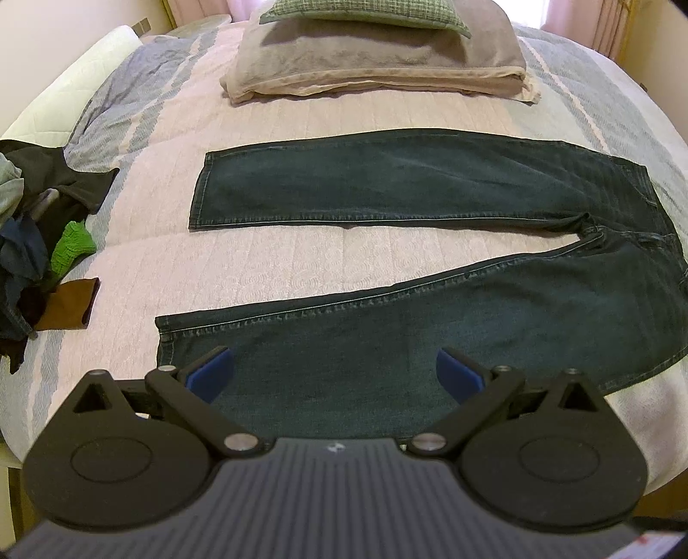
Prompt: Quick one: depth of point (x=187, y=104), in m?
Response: Depth: 0.659m.

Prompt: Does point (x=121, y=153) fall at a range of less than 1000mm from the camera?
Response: Yes.

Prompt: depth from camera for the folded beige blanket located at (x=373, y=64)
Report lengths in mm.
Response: Depth: 549mm.

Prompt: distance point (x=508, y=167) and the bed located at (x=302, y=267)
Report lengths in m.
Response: Just about 0.387m.

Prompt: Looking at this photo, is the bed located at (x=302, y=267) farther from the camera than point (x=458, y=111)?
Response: No.

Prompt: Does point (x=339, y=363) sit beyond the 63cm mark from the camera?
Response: No.

